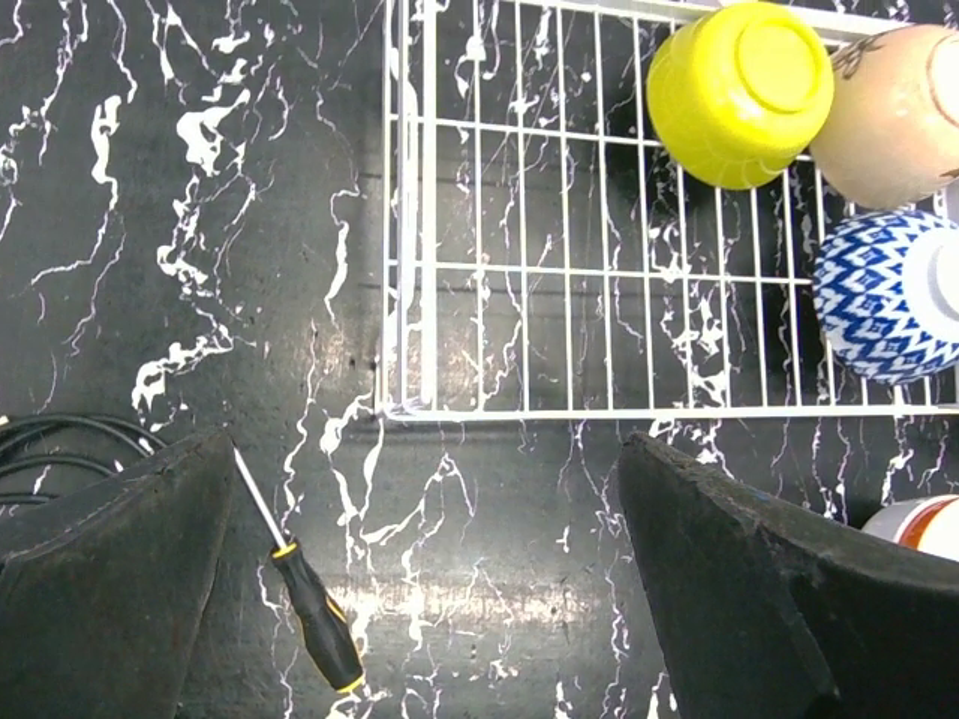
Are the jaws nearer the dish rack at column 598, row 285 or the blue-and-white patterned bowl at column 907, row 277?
the dish rack
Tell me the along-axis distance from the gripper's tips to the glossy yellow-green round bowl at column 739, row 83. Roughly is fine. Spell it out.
eleven inches
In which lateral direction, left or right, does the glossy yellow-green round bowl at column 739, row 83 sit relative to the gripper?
right
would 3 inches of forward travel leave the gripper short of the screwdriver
no
